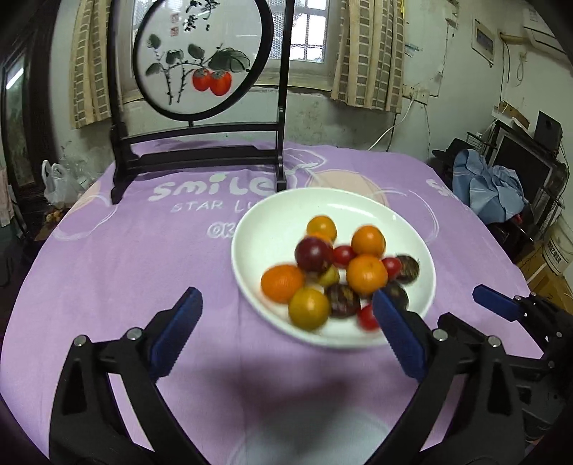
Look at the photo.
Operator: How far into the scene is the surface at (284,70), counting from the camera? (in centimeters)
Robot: 30.5
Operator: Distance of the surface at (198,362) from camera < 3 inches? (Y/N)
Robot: N.
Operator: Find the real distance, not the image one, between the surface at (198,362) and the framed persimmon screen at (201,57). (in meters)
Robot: 0.423
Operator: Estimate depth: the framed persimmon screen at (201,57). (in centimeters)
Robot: 26.4
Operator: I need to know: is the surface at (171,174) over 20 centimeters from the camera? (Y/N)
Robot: Y.
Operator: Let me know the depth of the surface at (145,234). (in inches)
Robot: 10.9
